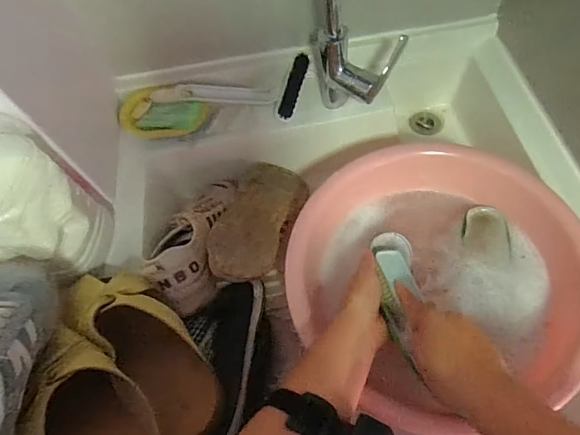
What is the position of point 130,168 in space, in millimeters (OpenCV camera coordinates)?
(-246, -76, 650)

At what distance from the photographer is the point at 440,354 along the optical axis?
1.209ft

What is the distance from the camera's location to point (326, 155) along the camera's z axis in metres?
0.696

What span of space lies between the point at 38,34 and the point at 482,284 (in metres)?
0.677

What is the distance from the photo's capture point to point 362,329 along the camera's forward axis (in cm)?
42.5

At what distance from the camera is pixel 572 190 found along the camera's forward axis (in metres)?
0.517

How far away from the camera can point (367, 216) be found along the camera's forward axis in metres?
0.599

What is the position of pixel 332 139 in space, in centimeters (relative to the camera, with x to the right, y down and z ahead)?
(7.5, -13.4, 68.0)

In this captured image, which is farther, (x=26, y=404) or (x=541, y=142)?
(x=541, y=142)

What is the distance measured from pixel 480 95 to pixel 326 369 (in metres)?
0.537

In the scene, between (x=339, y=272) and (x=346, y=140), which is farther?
(x=346, y=140)

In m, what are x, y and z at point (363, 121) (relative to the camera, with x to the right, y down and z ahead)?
(0.127, -0.164, 0.672)

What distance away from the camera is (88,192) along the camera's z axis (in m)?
0.545

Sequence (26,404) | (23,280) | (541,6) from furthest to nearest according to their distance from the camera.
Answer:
1. (541,6)
2. (23,280)
3. (26,404)

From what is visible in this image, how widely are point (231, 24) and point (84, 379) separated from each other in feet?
2.233

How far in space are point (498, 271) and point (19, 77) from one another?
67.6 cm

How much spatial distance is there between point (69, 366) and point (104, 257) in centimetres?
20.1

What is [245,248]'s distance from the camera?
1.697 ft

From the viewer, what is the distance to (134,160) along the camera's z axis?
2.138ft

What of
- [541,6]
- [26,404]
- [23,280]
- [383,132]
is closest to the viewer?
[26,404]

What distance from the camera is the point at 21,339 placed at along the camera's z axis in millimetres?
355

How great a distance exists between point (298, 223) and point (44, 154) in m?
0.300

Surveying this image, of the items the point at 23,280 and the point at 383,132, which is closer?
the point at 23,280
